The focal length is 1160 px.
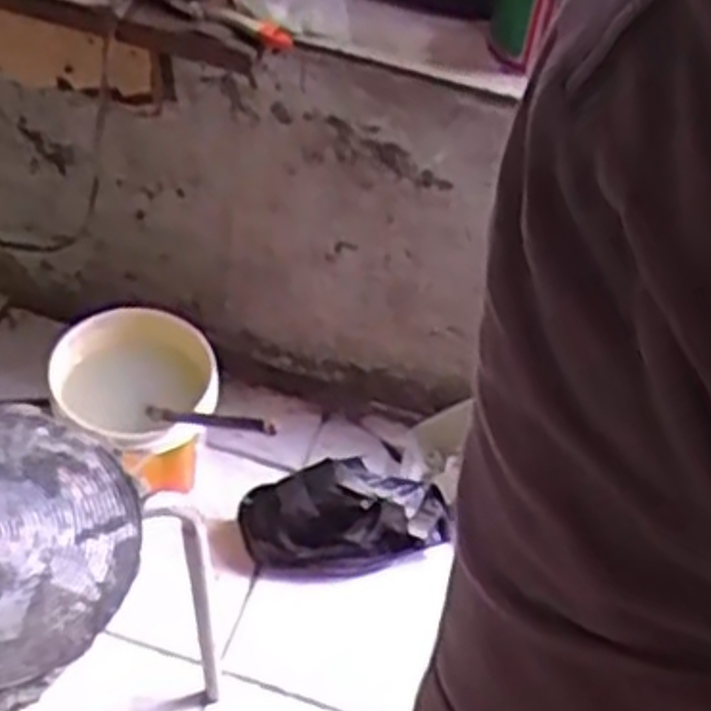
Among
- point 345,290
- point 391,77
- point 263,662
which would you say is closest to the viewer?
point 391,77

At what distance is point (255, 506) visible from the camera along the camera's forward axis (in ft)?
4.82

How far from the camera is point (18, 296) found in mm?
1802

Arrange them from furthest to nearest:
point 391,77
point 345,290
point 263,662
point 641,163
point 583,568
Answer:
1. point 345,290
2. point 263,662
3. point 391,77
4. point 583,568
5. point 641,163

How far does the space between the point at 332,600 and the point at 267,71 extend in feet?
2.16

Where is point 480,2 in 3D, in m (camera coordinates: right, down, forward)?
(0.153, -0.434, 1.444)

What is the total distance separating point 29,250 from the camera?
1713 millimetres

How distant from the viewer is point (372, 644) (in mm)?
1467

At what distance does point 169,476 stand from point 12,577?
0.60 metres

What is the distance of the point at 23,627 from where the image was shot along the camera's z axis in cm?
88.4

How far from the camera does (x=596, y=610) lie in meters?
0.25

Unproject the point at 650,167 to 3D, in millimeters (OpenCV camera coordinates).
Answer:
(56, -36, 225)

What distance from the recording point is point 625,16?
23.3 cm

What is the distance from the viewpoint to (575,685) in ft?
0.85

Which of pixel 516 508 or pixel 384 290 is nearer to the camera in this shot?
pixel 516 508

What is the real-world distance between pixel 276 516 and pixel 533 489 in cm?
122.1

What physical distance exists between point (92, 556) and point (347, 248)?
27.90 inches

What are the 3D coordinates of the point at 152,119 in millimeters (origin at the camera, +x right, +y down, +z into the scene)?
(-254, -295, 1449)

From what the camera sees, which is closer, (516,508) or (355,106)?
(516,508)

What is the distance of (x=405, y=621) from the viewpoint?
4.867ft

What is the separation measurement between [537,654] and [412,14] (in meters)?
1.23

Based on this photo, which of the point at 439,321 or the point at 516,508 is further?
the point at 439,321

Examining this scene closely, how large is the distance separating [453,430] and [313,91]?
0.55 metres
